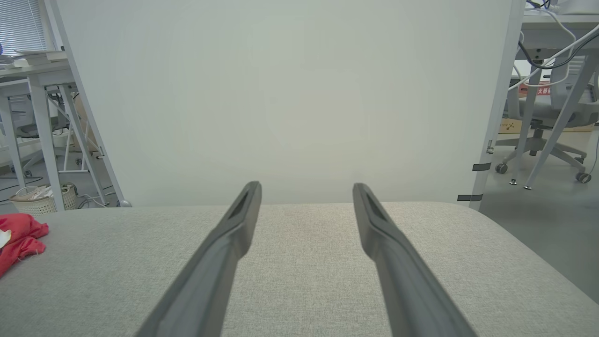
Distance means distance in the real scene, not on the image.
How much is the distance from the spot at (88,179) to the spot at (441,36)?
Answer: approx. 2.435 meters
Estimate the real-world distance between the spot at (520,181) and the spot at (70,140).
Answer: approx. 3.656 meters
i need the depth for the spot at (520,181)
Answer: approx. 1.429 meters
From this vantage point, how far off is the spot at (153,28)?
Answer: approx. 0.601 meters
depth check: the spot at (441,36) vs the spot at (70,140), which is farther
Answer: the spot at (70,140)
